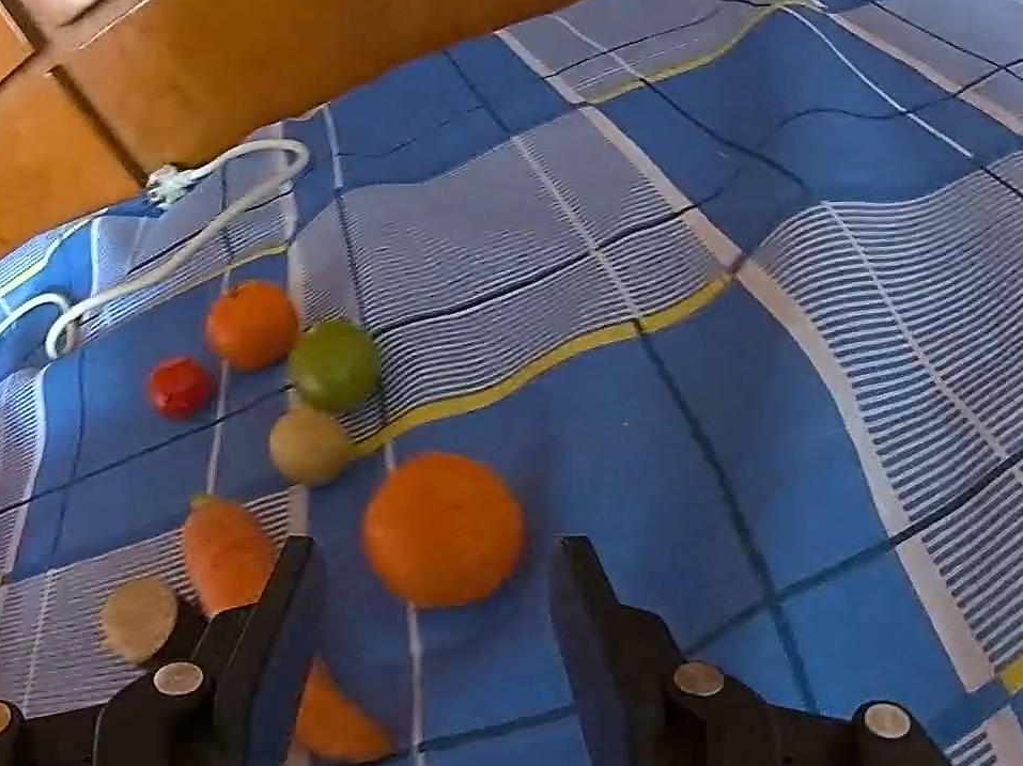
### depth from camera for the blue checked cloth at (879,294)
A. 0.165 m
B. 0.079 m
A

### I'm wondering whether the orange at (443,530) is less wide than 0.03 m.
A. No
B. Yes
A

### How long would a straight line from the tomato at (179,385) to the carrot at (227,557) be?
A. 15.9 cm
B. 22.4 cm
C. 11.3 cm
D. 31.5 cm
C

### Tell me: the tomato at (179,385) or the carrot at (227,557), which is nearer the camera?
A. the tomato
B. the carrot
B

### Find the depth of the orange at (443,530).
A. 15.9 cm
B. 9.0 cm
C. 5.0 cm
A

